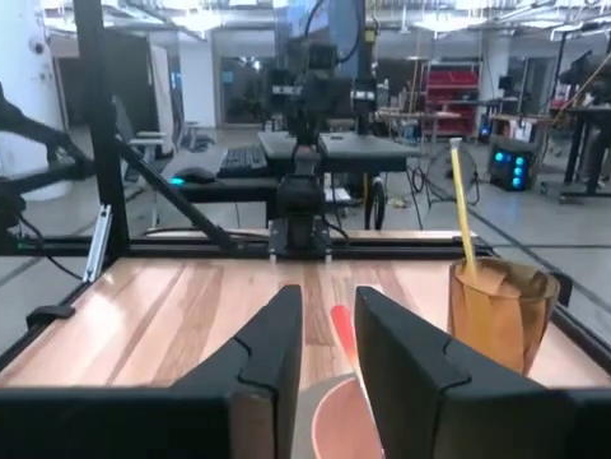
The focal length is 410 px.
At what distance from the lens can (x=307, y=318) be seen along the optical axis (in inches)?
23.73

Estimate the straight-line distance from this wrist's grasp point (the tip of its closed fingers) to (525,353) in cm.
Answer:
31.7

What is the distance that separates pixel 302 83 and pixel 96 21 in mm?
373

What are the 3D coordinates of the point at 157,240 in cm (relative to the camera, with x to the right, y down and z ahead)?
(-31.1, 2.3, 85.1)

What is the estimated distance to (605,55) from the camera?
4.481 m

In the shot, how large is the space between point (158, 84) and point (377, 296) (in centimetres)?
464.9

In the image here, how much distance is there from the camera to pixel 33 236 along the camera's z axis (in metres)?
0.837

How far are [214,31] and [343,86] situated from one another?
15.058ft

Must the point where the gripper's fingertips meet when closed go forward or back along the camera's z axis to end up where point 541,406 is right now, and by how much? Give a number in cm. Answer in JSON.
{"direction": "back", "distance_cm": 6.9}

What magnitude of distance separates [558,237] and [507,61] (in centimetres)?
248.6

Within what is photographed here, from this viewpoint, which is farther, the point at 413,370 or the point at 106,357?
the point at 106,357

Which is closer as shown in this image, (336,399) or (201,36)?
(336,399)

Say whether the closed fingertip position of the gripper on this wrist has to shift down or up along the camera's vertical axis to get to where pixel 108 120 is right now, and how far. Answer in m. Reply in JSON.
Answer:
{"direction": "up", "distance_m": 0.216}

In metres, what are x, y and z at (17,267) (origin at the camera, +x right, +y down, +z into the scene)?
(-1.992, 0.259, 2.745)

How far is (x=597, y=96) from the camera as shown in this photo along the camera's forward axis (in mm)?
4385

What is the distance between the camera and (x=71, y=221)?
3.454 metres

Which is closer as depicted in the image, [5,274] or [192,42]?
[5,274]

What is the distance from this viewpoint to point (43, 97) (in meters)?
3.677

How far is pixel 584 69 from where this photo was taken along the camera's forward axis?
4.409 meters

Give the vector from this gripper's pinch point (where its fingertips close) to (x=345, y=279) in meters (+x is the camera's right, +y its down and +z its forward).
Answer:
(0.063, 0.069, 0.620)

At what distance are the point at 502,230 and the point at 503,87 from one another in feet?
7.108

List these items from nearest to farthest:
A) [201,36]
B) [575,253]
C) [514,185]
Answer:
1. [575,253]
2. [201,36]
3. [514,185]

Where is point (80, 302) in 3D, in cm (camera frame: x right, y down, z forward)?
(-35.2, 11.5, 62.8)

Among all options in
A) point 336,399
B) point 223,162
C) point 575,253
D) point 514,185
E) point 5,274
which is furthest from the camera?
point 514,185

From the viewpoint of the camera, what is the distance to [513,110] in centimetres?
494.2

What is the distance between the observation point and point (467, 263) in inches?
15.90

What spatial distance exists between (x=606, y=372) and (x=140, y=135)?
3878mm
